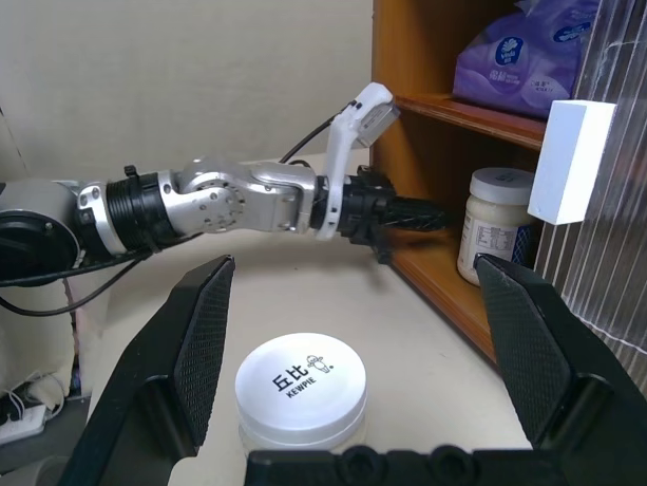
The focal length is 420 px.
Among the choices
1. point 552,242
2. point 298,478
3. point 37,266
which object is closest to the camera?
point 298,478

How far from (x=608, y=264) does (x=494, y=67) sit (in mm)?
162

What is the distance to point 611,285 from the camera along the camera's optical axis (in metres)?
0.193

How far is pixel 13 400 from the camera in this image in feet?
3.132

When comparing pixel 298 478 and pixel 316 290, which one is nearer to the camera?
pixel 298 478

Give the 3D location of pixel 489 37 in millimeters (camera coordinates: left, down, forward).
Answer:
(-118, -147, 295)

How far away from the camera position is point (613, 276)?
0.191m

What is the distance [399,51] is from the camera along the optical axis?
33.7 centimetres

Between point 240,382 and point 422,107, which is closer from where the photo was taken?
point 240,382

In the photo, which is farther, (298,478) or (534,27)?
(534,27)

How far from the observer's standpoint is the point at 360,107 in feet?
1.026

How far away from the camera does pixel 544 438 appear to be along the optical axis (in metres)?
0.075

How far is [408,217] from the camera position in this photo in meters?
0.353

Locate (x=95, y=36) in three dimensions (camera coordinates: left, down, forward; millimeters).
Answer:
(483, -438, 872)

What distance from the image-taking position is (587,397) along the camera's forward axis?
0.068 metres

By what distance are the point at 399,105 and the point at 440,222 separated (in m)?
0.106

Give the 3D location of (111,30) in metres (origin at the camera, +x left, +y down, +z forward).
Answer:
(0.451, -0.452, 0.874)

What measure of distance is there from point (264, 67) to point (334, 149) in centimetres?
73.7

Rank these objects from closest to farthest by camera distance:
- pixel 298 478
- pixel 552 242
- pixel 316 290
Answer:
pixel 298 478, pixel 552 242, pixel 316 290

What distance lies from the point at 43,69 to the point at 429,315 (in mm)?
965

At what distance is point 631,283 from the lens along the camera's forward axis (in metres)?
0.185

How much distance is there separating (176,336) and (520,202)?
28.2 cm

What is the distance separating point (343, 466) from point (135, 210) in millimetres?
286
